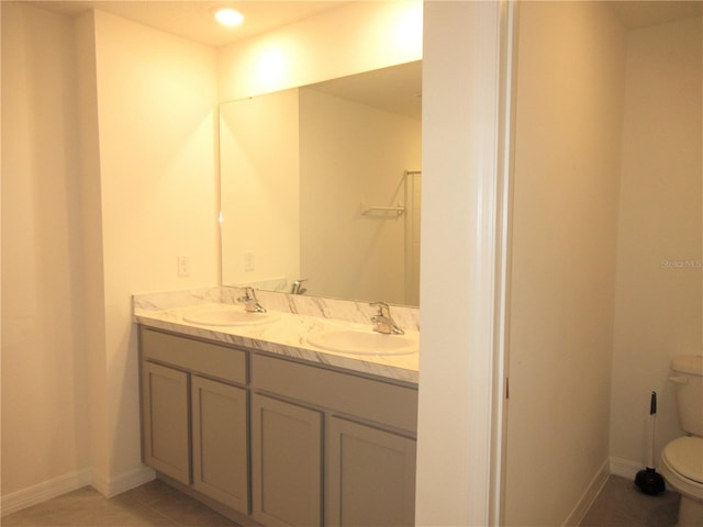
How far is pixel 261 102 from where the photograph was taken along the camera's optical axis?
270 cm

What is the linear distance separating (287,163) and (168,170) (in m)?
0.65

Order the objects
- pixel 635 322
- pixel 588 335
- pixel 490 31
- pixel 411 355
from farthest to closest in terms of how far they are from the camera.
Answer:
pixel 635 322, pixel 588 335, pixel 411 355, pixel 490 31

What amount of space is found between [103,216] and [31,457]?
1.23 metres

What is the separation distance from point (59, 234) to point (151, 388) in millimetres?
899

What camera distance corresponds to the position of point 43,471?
95.2 inches

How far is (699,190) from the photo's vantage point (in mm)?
2359

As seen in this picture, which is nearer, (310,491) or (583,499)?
(310,491)

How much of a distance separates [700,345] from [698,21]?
1556mm

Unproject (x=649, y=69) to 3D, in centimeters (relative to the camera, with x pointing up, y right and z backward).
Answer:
(98, 151, -246)

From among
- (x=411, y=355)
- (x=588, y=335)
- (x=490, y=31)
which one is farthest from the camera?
(x=588, y=335)

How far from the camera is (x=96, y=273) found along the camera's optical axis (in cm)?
244

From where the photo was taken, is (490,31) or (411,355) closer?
(490,31)

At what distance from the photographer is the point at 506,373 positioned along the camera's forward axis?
1.25 metres

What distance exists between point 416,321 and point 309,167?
3.23ft

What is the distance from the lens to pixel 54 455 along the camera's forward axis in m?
2.46

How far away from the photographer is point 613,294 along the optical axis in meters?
2.58

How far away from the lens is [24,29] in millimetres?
2273

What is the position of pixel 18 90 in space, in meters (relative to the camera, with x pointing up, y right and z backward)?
(0.81, -1.55, -2.26)

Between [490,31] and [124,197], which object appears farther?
[124,197]

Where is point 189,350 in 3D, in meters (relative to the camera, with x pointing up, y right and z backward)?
(-0.41, -0.76, -2.28)

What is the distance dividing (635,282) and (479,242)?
1880 mm

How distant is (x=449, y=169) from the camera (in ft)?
3.78
